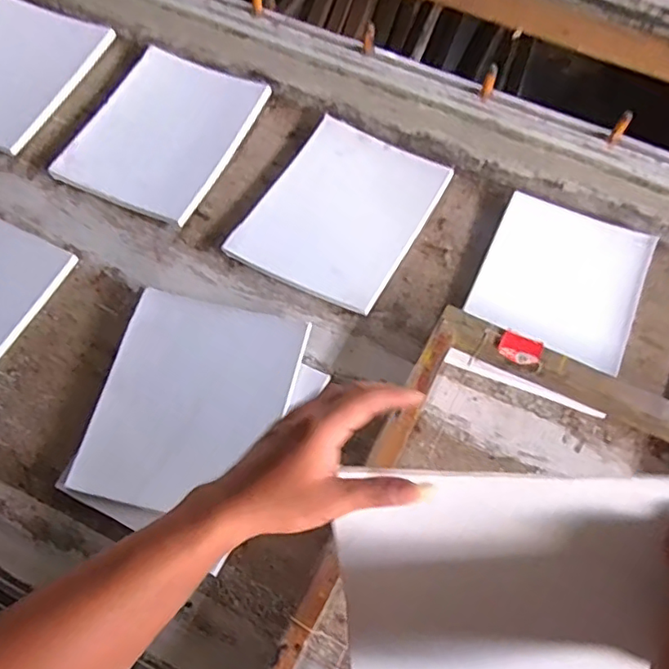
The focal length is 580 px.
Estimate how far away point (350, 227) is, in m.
0.797
